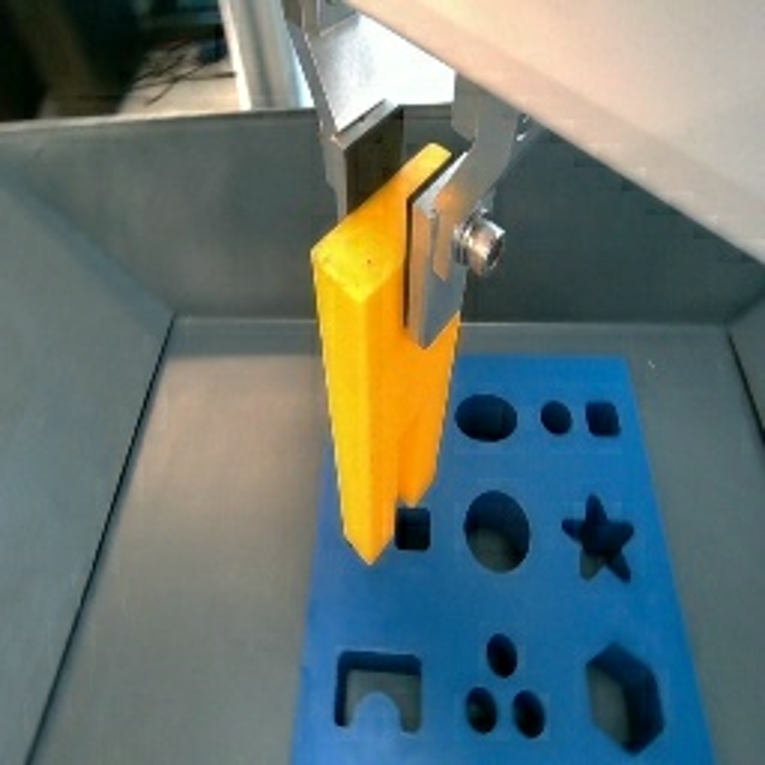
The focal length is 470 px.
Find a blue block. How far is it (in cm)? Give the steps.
Pixel: (527, 611)
Opposite edges: (315, 560), (667, 560)
Apparent span = 667 - 315 = 352 px
Real span ≈ 22.5 cm
Depth = focal length * real span / apparent span = 470 * 22.5 / 352 = 30.0 cm
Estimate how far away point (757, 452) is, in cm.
37.0
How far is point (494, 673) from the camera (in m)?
0.29
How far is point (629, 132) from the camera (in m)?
0.07
